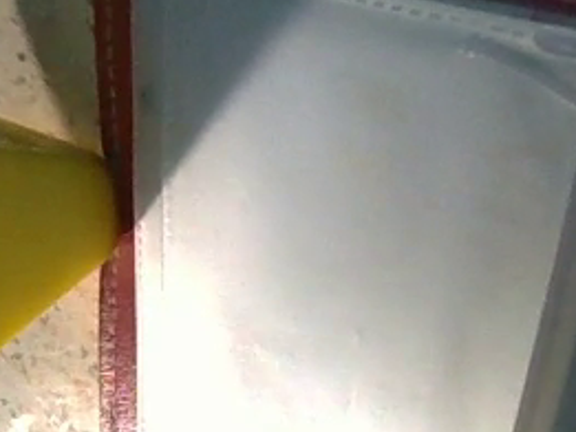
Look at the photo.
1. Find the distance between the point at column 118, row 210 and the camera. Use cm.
around 13.4 cm
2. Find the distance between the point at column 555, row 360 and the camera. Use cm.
around 9.6 cm
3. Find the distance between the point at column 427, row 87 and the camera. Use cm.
around 9.4 cm
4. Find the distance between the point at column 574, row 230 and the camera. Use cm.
around 8.9 cm
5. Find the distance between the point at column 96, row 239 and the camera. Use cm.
around 12.8 cm
